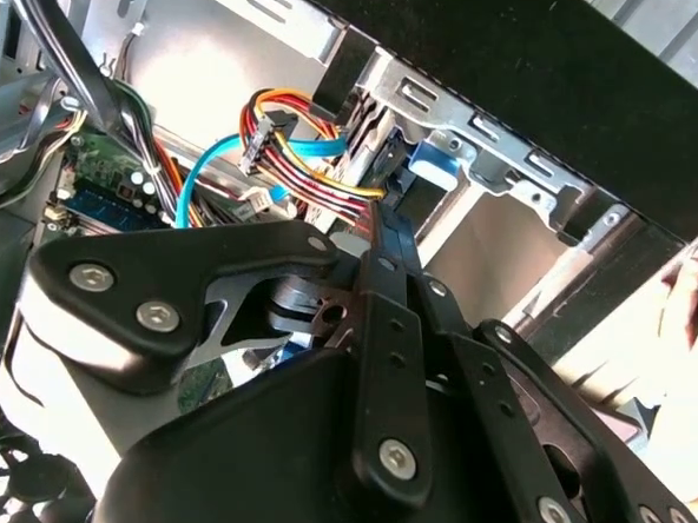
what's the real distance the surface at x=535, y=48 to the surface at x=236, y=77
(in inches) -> approx 9 in
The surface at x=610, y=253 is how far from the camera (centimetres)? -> Close to 16 cm.
